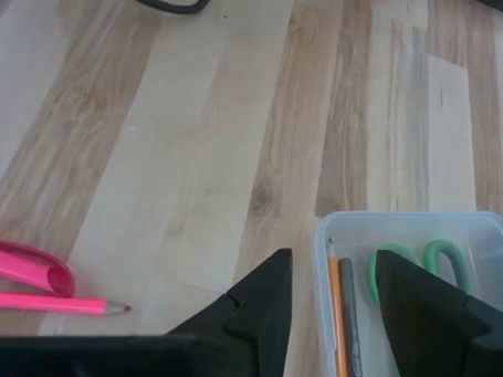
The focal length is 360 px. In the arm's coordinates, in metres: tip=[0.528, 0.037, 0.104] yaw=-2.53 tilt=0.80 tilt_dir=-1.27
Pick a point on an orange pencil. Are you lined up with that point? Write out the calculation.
Orange pencil: pixel (338, 355)
Going straight down, the gripper lands at: (262, 305)
Gap right in the picture ≈ 0.043 m
Gap up in the picture ≈ -0.027 m
Picture right, in the arm's axes = (cos(yaw), sin(yaw)) = (cos(-2.53), sin(-2.53)) = (-0.819, -0.574)
Picture up, in the arm's axes = (-sin(yaw), cos(yaw)) = (0.574, -0.819)
Move = gap right × picture right + gap up × picture up = 0.043 × (-0.819, -0.574) + (-0.027) × (0.574, -0.819) = (-0.051, -0.003) m
Target = tip + move = (0.528, 0.037) + (-0.051, -0.003) = (0.477, 0.034) m
Length of the move = √((-0.051)² + (-0.003)²) = 0.051 m
Lined up (within 0.02 m)? 0.051 ≥ 0.02, so no
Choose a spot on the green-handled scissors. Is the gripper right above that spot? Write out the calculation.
Green-handled scissors: pixel (441, 247)
Going straight down, the gripper lands at: (262, 305)
Gap right in the picture ≈ 0.116 m
Gap up in the picture ≈ 0.041 m
Picture right, in the arm's axes = (cos(yaw), sin(yaw)) = (cos(-2.53), sin(-2.53)) = (-0.819, -0.574)
Picture up, in the arm's axes = (-sin(yaw), cos(yaw)) = (0.574, -0.819)
Move = gap right × picture right + gap up × picture up = 0.116 × (-0.819, -0.574) + 0.041 × (0.574, -0.819) = (-0.071, -0.100) m
Target = tip + move = (0.528, 0.037) + (-0.071, -0.100) = (0.457, -0.063) m
Length of the move = √((-0.071)² + (-0.100)²) = 0.123 m
Lined up (within 0.02 m)? 0.123 ≥ 0.02, so no
